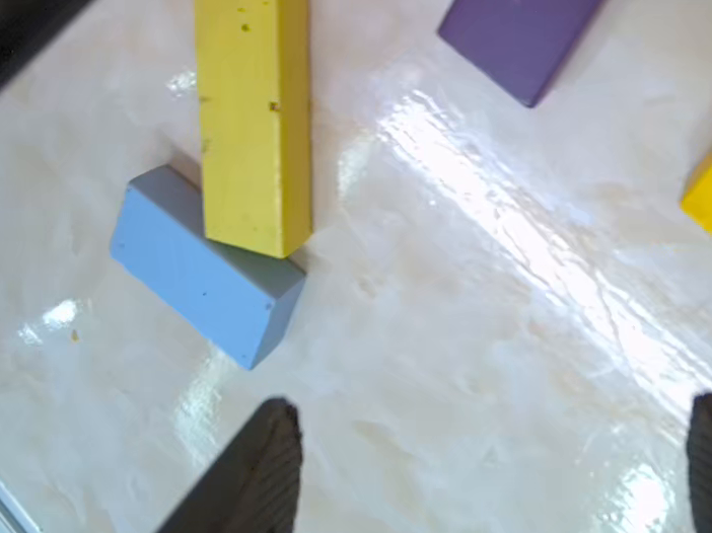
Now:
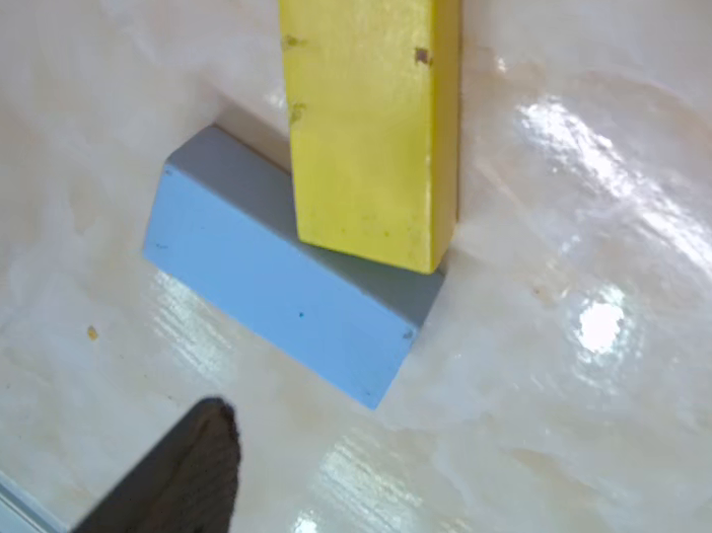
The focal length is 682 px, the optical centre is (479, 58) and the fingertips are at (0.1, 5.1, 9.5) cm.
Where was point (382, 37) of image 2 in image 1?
[252, 96]
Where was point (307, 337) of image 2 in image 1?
[209, 316]
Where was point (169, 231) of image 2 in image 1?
[127, 234]
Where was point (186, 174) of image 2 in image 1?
[140, 192]
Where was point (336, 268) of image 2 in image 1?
[226, 258]
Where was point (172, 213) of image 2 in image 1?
[130, 221]
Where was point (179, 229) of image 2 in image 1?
[133, 233]
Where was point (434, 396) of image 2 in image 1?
[302, 375]
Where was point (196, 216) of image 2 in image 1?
[144, 222]
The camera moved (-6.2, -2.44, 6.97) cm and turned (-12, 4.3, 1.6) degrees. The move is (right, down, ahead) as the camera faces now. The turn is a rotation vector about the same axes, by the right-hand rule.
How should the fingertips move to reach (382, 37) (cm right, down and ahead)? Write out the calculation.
Same point in image 1: (252, 96)
Lens distortion: small
Without the rotation = (252, 96) rotated by (12, -4.3, -1.6) degrees = (190, -41)
Parallax in x = 190 - 382 = -192 px
Pixels from centre = 190 - 479 = -289 px
Depth = (focal length * move right - pixels from centre * move ahead) / parallax = (682 * (-6.2) - (-289) * 6.97) / (-192) = (-4228.4 - (-2014.33)) / (-192) = -2214.07 / (-192) = 11.5 cm
Right of the camera = (x - centre x) * depth / focal length = (382 - 479) * 11.5 / 682 = -1.6 cm
Down from the camera = (y - centre y) * depth / focal length = (37 - 58) * 11.5 / 682 = -0.4 cm
Offset = (right, down, depth) - fingertips = (-1.6, -0.4, 11.5) - (0.1, 5.1, 9.5) = (-1.7, -5.5, 2.0) cm
Between the fingers? no
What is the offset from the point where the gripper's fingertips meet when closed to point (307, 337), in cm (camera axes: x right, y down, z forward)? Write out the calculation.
Same point in image 1: (209, 316)
Lens distortion: small
Without the rotation = (209, 316) rotated by (12, -4.3, -1.6) degrees = (170, 176)
Parallax in y = 176 - 337 = -161 px
Pixels from centre = 176 - 58 = 118 px
Depth = (focal length * move down - pixels from centre * move ahead) / parallax = (682 * (-2.44) - 118 * 6.97) / (-161) = (-1664.08 - 822.46) / (-161) = -2486.54 / (-161) = 15.4 cm
Right of the camera ≈ -3.9 cm
Down from the camera ≈ 5.9 cm
Offset = (right, down, depth) - fingertips = (-3.9, 5.9, 15.4) - (0.1, 5.1, 9.5) = (-4.0, 0.8, 5.9) cm
Between the fingers? no
